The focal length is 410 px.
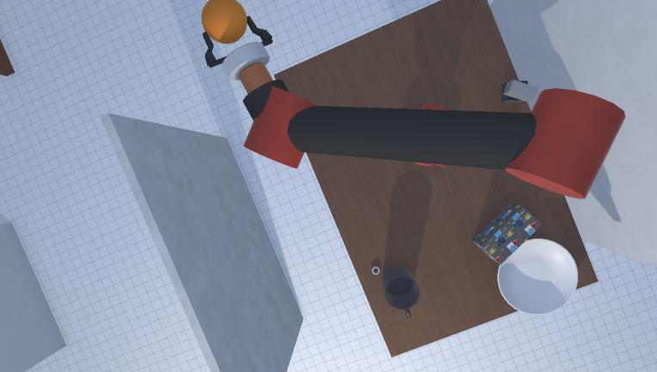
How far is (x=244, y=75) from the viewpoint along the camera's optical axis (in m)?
0.683

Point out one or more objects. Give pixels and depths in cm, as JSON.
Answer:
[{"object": "block", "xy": [520, 91], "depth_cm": 94.0}, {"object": "bowl", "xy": [538, 277], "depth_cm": 103.5}, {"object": "mug", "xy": [400, 288], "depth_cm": 105.7}, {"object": "box", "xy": [506, 233], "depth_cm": 96.4}]

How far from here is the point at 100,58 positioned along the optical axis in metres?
1.700

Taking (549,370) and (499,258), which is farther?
(549,370)

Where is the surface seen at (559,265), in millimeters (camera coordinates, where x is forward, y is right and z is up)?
(1021, 568, -195)

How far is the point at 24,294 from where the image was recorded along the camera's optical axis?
167.3 centimetres

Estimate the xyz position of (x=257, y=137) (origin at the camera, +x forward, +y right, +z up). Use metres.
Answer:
(0.665, -0.114, 0.078)

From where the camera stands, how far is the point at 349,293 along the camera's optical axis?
169.1 centimetres

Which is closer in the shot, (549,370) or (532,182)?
(532,182)

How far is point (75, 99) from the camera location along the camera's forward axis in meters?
1.715

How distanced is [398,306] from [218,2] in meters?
0.740

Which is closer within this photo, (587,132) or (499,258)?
(587,132)

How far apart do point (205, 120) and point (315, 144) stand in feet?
3.813

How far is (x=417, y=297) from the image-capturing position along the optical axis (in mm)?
969

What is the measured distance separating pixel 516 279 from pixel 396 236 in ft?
1.033

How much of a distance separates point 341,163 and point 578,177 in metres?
0.622

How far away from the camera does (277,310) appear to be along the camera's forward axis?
1423 mm

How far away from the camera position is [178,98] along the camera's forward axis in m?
1.690
